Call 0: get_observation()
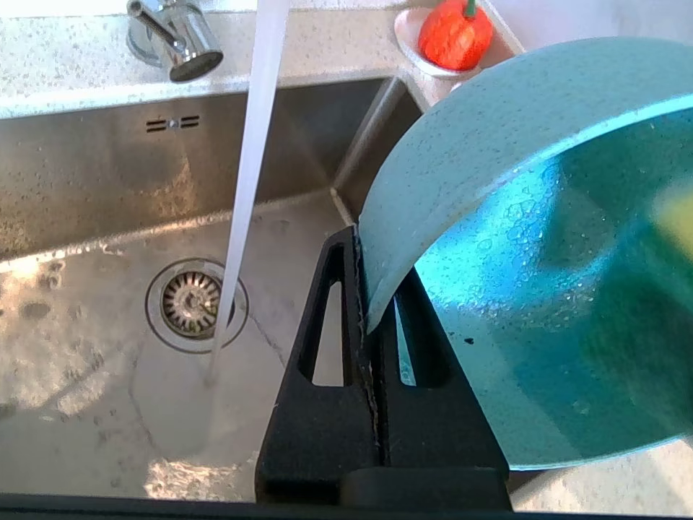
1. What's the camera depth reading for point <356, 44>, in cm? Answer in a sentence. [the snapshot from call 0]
The camera is 48.4 centimeters from point <356, 44>.
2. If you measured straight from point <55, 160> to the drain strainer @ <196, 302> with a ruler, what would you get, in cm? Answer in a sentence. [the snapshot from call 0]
I'd say 21.2 centimeters.
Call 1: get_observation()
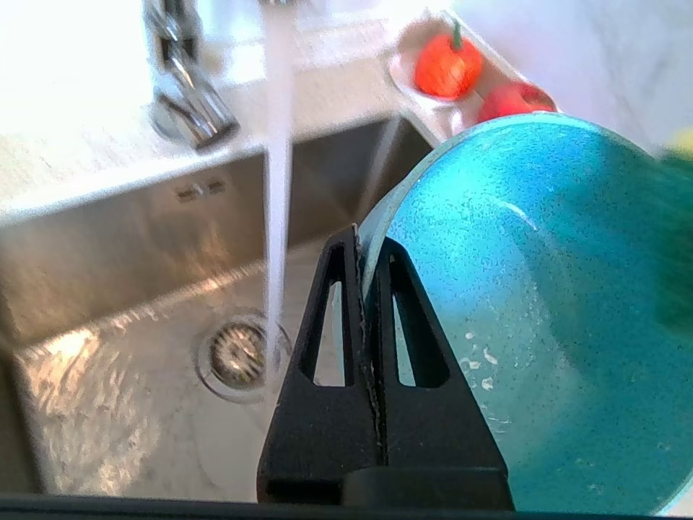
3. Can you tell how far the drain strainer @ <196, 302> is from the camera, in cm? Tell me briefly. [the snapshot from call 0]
Looks like 53.4 centimeters.
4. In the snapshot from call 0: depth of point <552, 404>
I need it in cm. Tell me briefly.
Roughly 15.8 centimeters.
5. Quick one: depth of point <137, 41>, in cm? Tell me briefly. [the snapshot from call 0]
Around 37.2 centimeters.
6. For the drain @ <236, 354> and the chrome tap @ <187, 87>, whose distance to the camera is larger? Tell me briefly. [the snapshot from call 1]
Looks like the drain.
